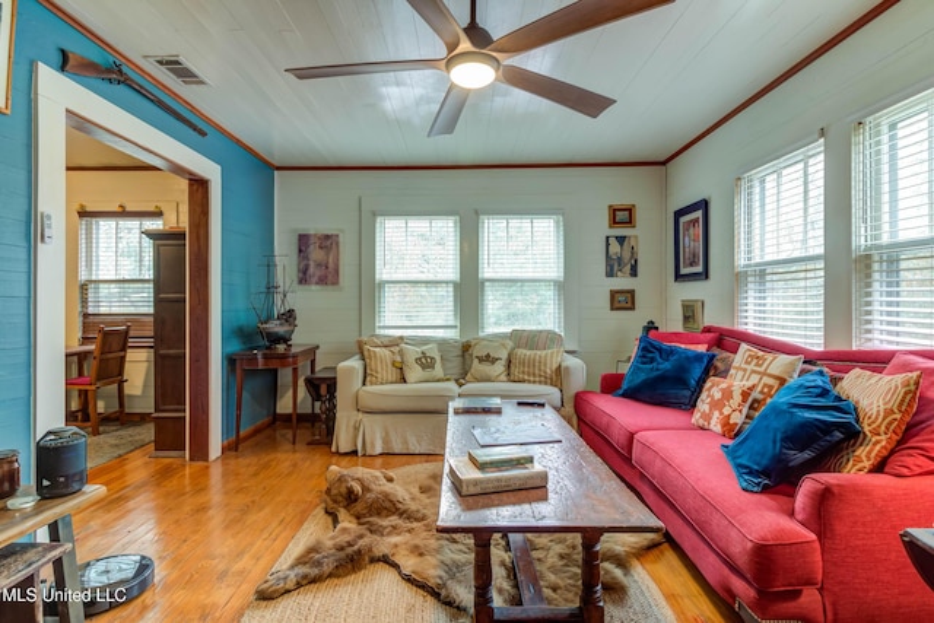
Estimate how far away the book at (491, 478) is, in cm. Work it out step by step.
Edges: (450, 477), (546, 470)
Physical span ≈ 32.7 cm
Span in the image = sqrt((546 - 450)^2 + (477 - 470)^2) = 96 px
Focal length ≈ 460 px
Distance from the camera = focal length * physical span / span in the image = 460 * 32.7 / 96 = 156.7 cm
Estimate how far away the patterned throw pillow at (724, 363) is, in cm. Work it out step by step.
Edges: (725, 350), (720, 377)
Physical span ≈ 16.9 cm
Span in the image = sqrt((725 - 720)^2 + (377 - 350)^2) = 27 px
Distance from the camera = focal length * physical span / span in the image = 460 * 16.9 / 27 = 287.9 cm
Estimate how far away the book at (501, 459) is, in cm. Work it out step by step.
Edges: (468, 458), (534, 456)
Physical span ≈ 23.6 cm
Span in the image = sqrt((534 - 468)^2 + (458 - 456)^2) = 66 px
Distance from the camera = focal length * physical span / span in the image = 460 * 23.6 / 66 = 164.5 cm
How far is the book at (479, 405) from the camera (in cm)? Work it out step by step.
Edges: (449, 405), (502, 405)
Physical span ≈ 31.5 cm
Span in the image = 502 - 449 = 53 px
Distance from the camera = focal length * physical span / span in the image = 460 * 31.5 / 53 = 273.4 cm
